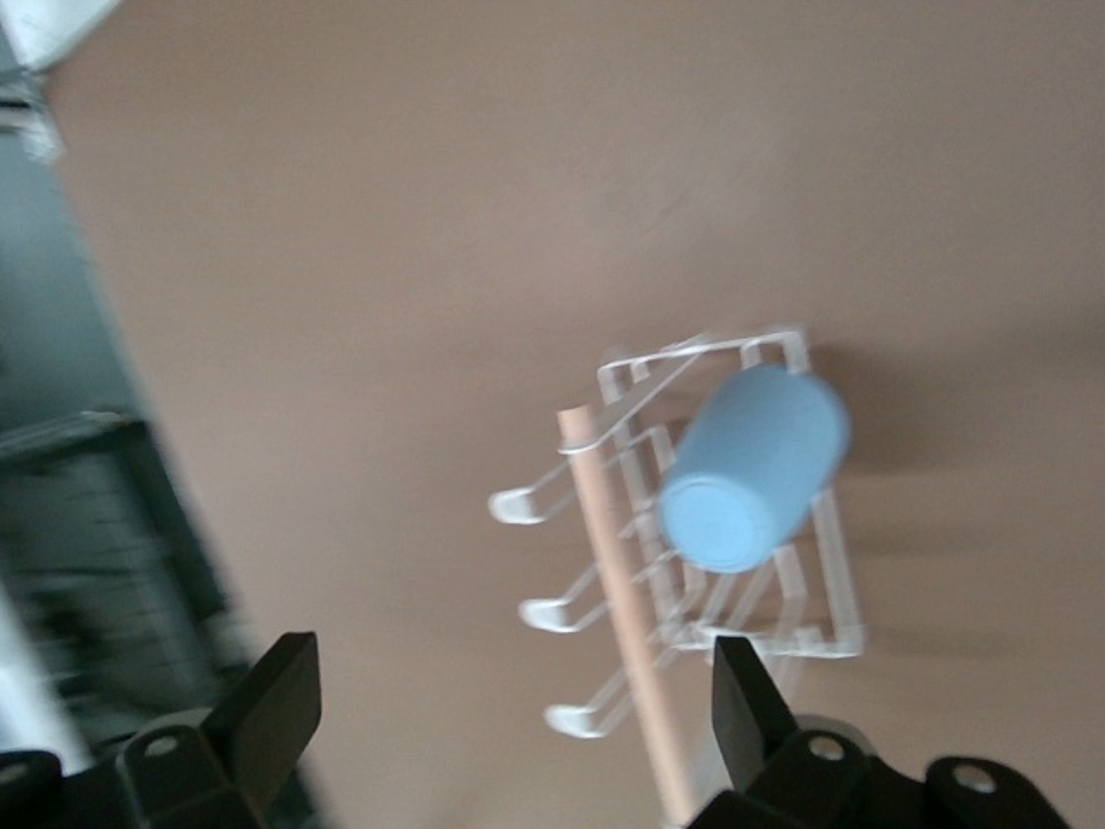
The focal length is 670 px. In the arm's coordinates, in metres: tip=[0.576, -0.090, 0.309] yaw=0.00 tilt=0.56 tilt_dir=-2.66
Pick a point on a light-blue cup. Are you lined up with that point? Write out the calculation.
Light-blue cup: at (755, 468)
Going straight down, the gripper lands at: (710, 454)
Gap right in the picture ~ 0.021 m
Gap up in the picture ~ -0.002 m
Picture right, in the arm's axes = (cos(yaw), sin(yaw)) = (cos(0.00), sin(0.00)) = (1.000, 0.000)
Picture up, in the arm's axes = (-sin(yaw), cos(yaw)) = (0.000, 1.000)
Move = gap right * picture right + gap up * picture up = 0.021 * (1.000, 0.000) + (-0.002) * (0.000, 1.000) = (0.021, -0.002) m
New position = tip + move = (0.576, -0.090) + (0.021, -0.002) = (0.597, -0.092) m
Length of the move = sqrt(0.021**2 + (-0.002)**2) = 0.021 m
Lined up (within 0.02 m)? 0.021 >= 0.02, so no
